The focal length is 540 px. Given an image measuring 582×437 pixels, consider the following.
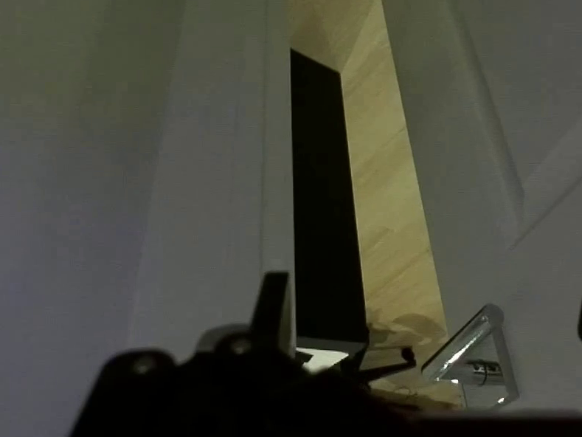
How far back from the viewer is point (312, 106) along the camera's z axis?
1.15 metres

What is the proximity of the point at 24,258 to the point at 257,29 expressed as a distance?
1.375 ft

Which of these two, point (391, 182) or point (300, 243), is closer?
point (300, 243)

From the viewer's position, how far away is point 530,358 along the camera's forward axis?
1.402 feet

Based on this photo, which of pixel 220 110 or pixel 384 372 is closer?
pixel 220 110

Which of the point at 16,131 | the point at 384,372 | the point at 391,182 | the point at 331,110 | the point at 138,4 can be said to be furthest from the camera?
the point at 384,372

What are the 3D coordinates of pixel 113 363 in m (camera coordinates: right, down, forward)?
(-0.036, 0.029, 0.112)

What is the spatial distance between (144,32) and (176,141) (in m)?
0.29

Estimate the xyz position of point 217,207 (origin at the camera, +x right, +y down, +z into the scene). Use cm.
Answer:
(-7.0, -1.1, 52.8)

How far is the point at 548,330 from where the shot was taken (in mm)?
412

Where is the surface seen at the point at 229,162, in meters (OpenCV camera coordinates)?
(-0.064, -0.059, 0.571)

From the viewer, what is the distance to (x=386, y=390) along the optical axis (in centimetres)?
318.3

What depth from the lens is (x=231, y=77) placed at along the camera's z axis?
25.88 inches

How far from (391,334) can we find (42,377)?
2.48 meters

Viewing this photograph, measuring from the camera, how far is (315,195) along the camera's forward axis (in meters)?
1.02

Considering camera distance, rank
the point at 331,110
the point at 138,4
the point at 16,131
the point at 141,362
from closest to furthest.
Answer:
1. the point at 141,362
2. the point at 16,131
3. the point at 138,4
4. the point at 331,110

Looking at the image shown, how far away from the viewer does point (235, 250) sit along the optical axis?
1.658ft

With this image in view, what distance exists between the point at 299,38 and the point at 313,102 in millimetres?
210

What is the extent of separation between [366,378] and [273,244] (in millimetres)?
2559

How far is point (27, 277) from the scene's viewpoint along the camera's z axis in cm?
47.6

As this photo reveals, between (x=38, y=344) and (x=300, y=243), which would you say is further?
(x=300, y=243)

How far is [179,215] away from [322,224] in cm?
51.9

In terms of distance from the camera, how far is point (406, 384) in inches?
124.51
